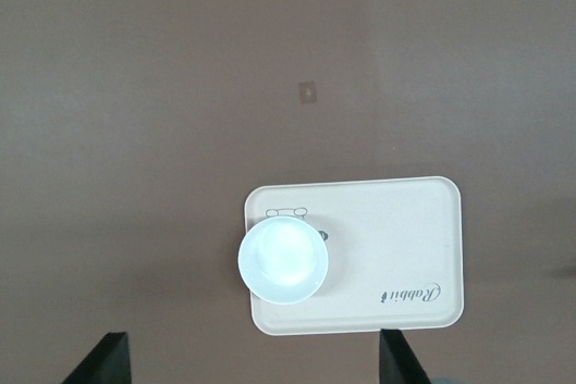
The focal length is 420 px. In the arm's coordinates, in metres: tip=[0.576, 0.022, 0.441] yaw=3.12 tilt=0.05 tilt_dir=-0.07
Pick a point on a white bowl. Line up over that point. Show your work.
White bowl: at (283, 255)
Spot straight below the gripper: (293, 195)
Gap right in the image ~ -0.015 m
Gap up in the image ~ -0.083 m
Image right, in the arm's axes = (cos(yaw), sin(yaw)) = (cos(3.12), sin(3.12)) = (-1.000, 0.022)
Image up, in the arm's axes = (-sin(yaw), cos(yaw)) = (-0.022, -1.000)
Move = gap right * image right + gap up * image up = -0.015 * (-1.000, 0.022) + (-0.083) * (-0.022, -1.000) = (0.017, 0.083) m
Target = tip + move = (0.576, 0.022) + (0.017, 0.083) = (0.593, 0.105) m
Distance to move = sqrt(0.017**2 + 0.083**2) = 0.085 m
Lined up to begin with (within 0.02 m)? 0.085 >= 0.02, so no
